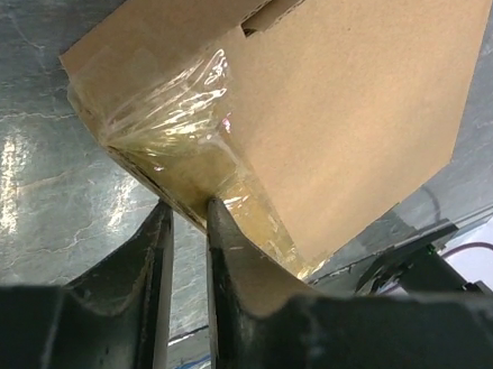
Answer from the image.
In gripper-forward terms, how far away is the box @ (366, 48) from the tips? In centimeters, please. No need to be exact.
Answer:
About 3 cm.
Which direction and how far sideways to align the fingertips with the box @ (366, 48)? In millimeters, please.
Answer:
Right: 55 mm.
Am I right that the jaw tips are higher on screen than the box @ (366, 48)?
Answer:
No.
